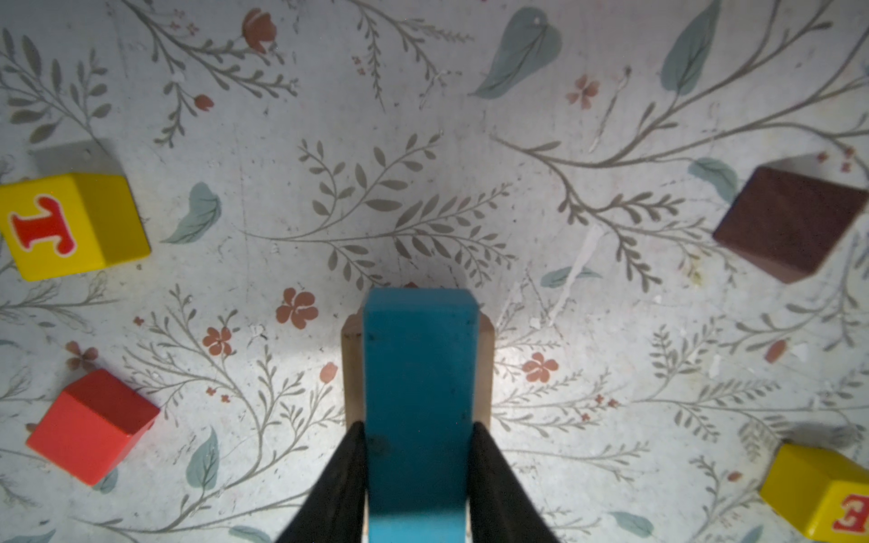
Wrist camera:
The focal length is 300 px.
Operator: To get the yellow cube at (70, 225) onto the teal bar, is the required image direction down or up?
Robot: down
Operator: To end up at the teal bar, should the yellow cube at (70, 225) be nudged left or right?
Robot: right
